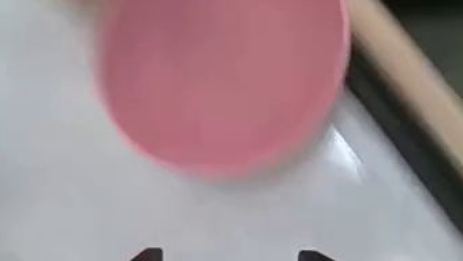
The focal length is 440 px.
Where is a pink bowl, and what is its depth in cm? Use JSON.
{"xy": [221, 56], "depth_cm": 32.3}
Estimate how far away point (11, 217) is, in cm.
39.0
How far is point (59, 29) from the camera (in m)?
0.38
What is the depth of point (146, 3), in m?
0.29
